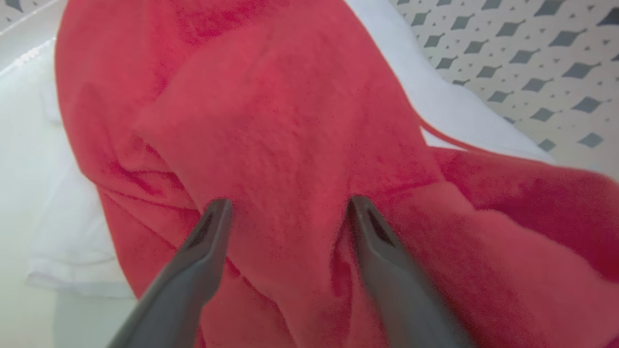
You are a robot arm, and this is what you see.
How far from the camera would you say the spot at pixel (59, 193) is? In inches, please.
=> It's 5.5 inches away.
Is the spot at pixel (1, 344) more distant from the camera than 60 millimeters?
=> yes
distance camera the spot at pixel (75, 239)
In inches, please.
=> About 5.6 inches.
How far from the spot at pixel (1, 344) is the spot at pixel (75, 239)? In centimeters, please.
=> Looks like 5.8 centimeters.
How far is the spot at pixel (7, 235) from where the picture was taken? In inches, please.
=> 5.3 inches, roughly.
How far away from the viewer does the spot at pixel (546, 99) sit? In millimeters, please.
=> Its depth is about 116 millimeters.
